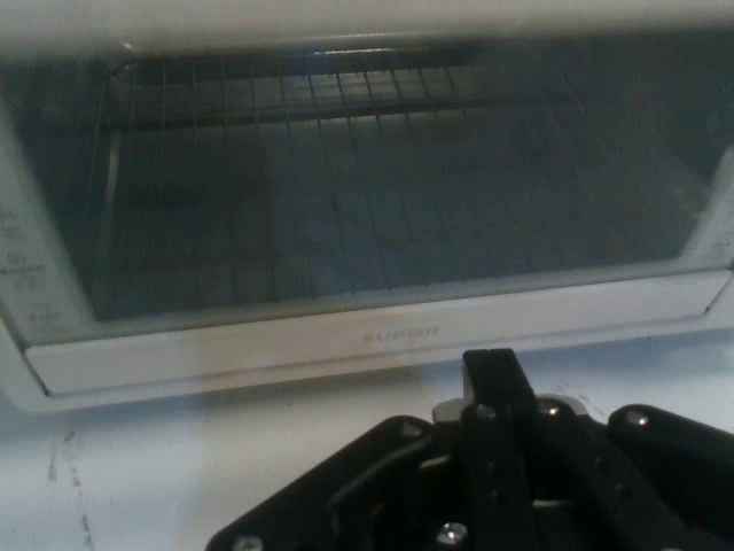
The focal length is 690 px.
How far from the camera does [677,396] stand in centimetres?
44.3

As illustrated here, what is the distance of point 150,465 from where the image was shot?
1.318 feet

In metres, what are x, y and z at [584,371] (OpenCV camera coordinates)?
(0.140, 0.063, 0.452)

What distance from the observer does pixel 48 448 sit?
1.335 feet

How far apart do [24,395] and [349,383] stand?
18.4 centimetres

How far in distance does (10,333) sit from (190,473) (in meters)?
0.127

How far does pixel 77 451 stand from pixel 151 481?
0.050 metres

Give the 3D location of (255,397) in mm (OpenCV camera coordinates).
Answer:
(-70, 77, 433)

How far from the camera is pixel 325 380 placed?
443 mm

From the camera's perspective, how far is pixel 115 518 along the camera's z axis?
1.250ft

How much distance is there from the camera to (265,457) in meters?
0.407

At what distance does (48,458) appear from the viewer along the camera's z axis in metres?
0.403

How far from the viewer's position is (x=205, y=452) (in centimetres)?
40.8

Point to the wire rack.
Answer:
(379,172)

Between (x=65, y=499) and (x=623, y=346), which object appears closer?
(x=65, y=499)

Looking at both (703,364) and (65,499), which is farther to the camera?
(703,364)
